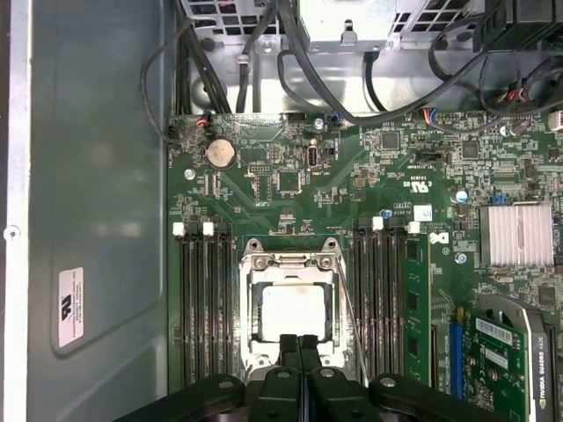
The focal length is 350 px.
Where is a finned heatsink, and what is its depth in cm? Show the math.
Pixel: (516, 232)
Endpoints: (481, 237), (551, 234)
Apparent size = sqrt((551 - 481)^2 + (237 - 234)^2) = 70 px
True size: about 4.9 cm
Depth = focal length * true size / apparent size = 350 * 4.9 / 70 = 24.5 cm
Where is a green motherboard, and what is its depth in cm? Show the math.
Pixel: (399, 191)
Endpoints: (364, 370), (365, 127)
Apparent size = sqrt((365 - 364)^2 + (370 - 127)^2) = 243 px
True size: about 17.4 cm
Depth = focal length * true size / apparent size = 350 * 17.4 / 243 = 25.1 cm
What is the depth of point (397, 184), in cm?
25.1
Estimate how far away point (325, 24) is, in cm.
17.4
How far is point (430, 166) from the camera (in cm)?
25.2
